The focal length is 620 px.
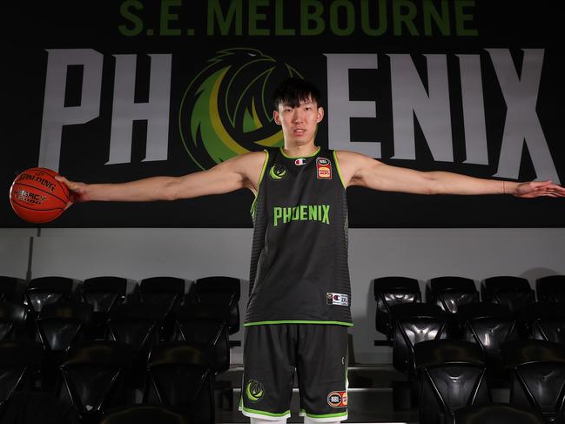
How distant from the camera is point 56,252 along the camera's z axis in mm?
6865

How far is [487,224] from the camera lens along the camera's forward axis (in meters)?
6.76

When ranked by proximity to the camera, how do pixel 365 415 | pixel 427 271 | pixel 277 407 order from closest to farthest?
pixel 277 407 < pixel 365 415 < pixel 427 271

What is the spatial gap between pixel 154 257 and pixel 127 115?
166 cm

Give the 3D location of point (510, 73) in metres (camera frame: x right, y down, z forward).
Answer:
(2.61, -1.59, 7.07)

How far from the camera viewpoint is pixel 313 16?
7289 millimetres

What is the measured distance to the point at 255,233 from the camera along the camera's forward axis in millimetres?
2414

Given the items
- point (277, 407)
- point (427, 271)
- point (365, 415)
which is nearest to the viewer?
point (277, 407)

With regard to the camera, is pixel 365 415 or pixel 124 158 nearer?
pixel 365 415

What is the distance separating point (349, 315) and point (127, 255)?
195 inches

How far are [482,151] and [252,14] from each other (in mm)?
3110

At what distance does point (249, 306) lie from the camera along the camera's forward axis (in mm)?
2324

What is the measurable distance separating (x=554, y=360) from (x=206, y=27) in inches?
209

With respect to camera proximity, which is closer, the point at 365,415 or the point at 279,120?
the point at 279,120

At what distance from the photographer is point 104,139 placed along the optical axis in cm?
699

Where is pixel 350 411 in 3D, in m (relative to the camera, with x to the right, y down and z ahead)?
(0.49, 1.44, 4.46)

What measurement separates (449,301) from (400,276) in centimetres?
80

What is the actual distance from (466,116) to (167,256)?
371 centimetres

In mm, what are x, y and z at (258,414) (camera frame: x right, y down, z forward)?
(-85, 710, 2160)

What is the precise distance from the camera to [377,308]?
5965 mm

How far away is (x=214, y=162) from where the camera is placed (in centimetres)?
688

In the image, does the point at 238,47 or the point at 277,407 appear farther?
the point at 238,47

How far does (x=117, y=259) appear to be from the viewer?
22.4 ft
